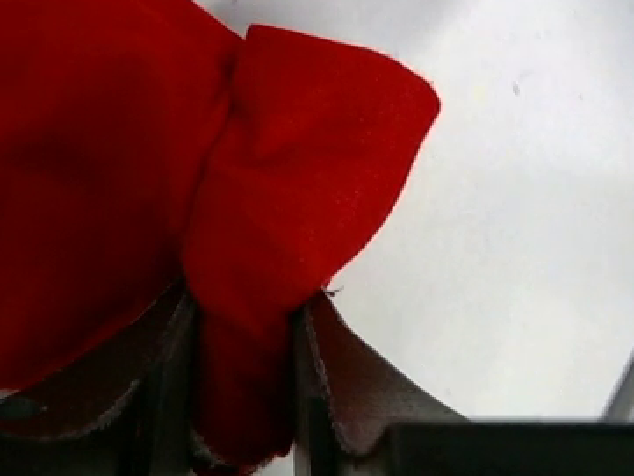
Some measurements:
Compared to point 248,225, how much farther from the lens is point 568,415?
14.7 cm
So how far away from us is point 557,183 in this picture?
26.1 cm
Out of point 109,53 and point 408,23, which one is the farther away?
Point 408,23
Which one is farther, camera-wise: point 631,215 or point 223,343?
Point 631,215
distance point 223,343 and point 568,415
20.8 cm
